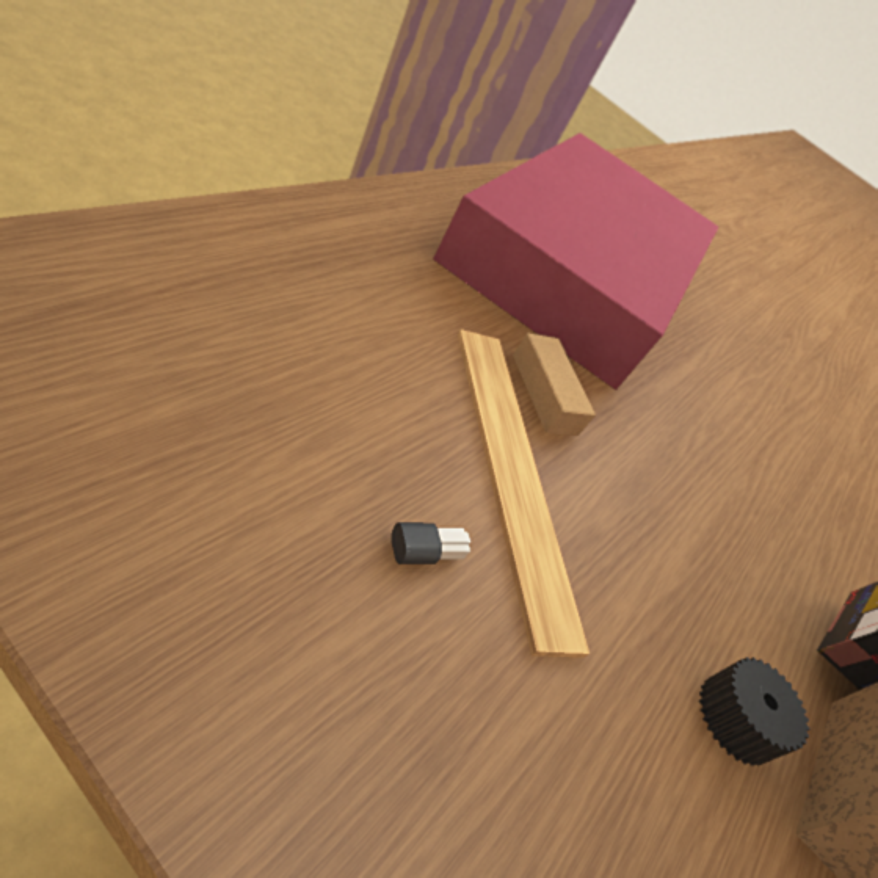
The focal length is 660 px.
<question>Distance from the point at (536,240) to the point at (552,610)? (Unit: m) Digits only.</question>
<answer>0.242</answer>
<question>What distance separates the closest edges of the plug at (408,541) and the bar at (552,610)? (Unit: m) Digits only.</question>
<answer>0.026</answer>
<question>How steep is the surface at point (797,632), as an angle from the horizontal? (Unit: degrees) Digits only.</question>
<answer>0</answer>
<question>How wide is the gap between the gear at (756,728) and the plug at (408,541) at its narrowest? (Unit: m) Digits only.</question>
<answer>0.127</answer>
